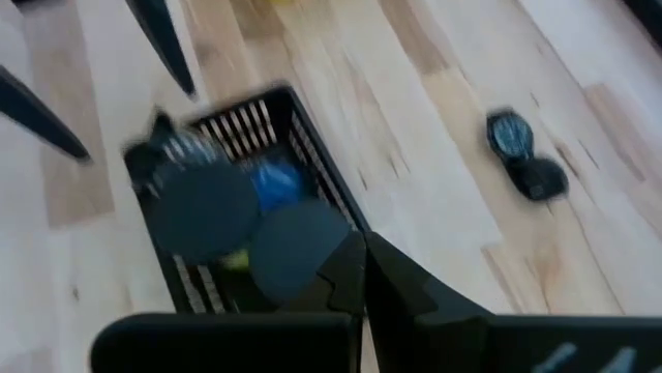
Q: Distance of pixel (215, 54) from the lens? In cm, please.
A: around 29.3 cm
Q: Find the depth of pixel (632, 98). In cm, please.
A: around 29.0 cm
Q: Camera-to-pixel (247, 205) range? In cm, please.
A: around 14.6 cm
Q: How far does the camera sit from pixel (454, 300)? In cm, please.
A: around 6.3 cm
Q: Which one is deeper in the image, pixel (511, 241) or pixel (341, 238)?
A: pixel (511, 241)
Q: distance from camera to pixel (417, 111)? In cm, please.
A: around 28.0 cm
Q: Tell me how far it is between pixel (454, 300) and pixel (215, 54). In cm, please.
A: around 29.5 cm
